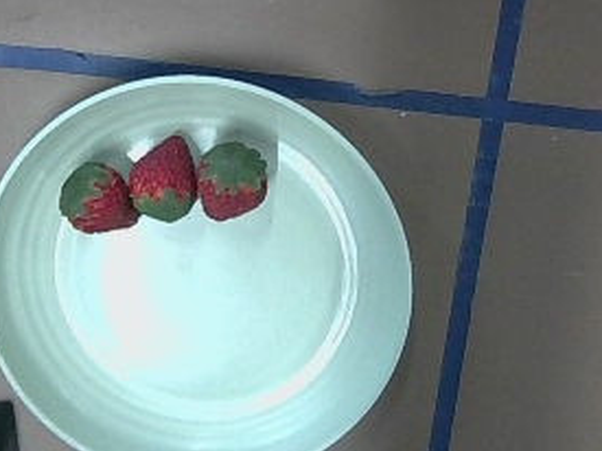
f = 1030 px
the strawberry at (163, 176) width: 3 cm
